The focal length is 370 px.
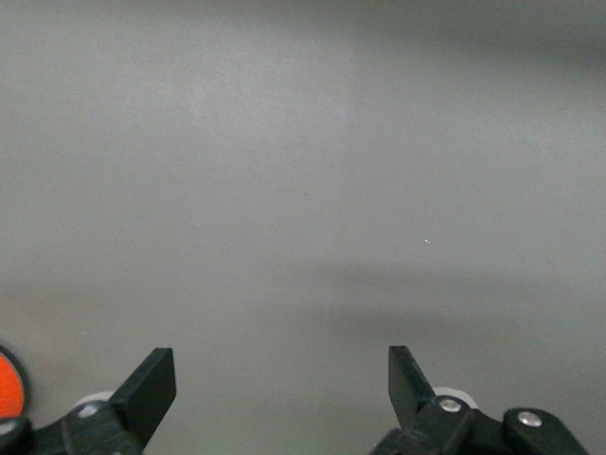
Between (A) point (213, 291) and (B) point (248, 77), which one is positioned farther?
(A) point (213, 291)

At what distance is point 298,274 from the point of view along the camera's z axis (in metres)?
0.558

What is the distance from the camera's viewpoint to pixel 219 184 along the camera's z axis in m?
0.536

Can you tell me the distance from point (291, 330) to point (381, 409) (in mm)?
199

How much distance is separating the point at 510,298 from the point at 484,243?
0.099 meters

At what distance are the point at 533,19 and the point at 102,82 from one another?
0.603m

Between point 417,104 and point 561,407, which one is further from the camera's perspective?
point 561,407

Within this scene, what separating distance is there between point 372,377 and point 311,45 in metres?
0.507

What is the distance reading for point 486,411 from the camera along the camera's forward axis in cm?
59.4

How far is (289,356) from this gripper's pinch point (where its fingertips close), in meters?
0.438

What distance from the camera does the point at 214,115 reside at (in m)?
0.520

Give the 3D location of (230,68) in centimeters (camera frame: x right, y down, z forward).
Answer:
(-10.5, -22.7, 50.9)

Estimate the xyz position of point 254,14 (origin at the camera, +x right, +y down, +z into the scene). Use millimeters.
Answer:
(-71, -296, 497)

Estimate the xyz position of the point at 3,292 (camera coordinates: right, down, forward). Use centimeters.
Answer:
(-47.1, 9.5, 56.7)

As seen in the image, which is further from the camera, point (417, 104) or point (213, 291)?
point (213, 291)

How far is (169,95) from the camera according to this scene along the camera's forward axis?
0.515 meters

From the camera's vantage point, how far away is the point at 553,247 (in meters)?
0.549

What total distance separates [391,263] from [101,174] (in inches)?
17.68

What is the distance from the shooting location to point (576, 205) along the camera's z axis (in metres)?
0.538

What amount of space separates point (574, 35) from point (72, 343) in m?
0.868

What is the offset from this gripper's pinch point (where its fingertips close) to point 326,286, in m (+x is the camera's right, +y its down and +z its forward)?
(0.041, 0.022, 0.396)

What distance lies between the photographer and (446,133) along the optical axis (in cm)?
52.2

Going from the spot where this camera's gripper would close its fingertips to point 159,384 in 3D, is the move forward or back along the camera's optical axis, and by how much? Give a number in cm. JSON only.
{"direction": "back", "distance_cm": 2.7}

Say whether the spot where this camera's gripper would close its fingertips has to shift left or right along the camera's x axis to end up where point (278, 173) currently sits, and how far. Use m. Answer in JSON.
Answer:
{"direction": "left", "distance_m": 0.029}

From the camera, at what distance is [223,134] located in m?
0.524
